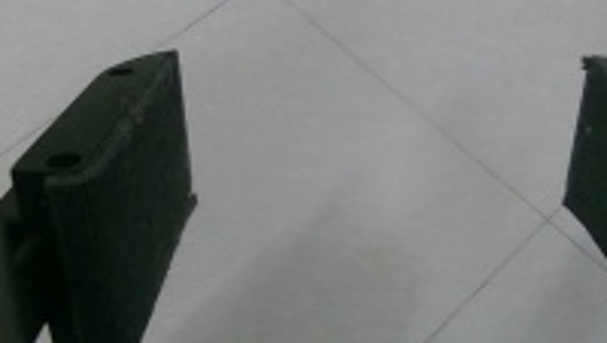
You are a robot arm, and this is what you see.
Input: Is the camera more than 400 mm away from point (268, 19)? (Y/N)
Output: N
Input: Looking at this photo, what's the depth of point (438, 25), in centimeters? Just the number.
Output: 15.8
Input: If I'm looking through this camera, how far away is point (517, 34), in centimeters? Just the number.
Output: 15.5
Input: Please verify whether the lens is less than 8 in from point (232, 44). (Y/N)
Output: Y
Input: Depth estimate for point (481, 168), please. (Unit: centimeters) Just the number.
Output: 14.0
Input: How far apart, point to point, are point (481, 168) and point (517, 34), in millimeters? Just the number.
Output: 38
